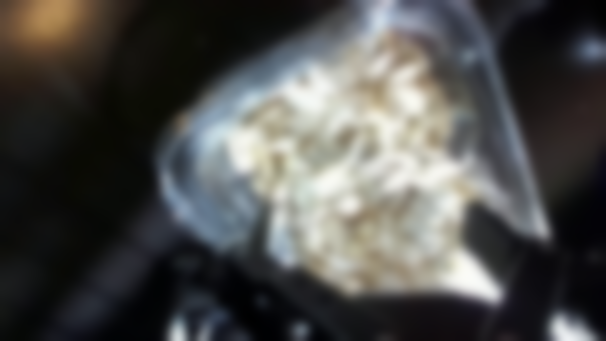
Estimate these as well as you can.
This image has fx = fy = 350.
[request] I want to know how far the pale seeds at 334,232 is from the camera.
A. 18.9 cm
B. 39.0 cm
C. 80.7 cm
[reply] A.
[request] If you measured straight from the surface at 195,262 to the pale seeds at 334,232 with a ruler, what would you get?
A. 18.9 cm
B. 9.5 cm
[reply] B.
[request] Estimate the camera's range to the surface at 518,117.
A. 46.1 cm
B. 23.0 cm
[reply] B.
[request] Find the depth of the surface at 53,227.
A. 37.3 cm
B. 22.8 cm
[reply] B.
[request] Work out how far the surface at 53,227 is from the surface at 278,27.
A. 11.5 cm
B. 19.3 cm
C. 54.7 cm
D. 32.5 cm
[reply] B.
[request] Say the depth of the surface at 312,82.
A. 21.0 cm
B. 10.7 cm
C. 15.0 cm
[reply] C.
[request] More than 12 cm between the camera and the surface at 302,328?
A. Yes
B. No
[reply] B.
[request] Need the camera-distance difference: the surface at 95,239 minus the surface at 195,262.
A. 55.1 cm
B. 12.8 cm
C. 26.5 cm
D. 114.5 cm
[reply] B.
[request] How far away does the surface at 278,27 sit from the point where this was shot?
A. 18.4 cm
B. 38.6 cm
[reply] A.
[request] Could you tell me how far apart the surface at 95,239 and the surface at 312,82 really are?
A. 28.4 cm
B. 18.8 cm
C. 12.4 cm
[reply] B.
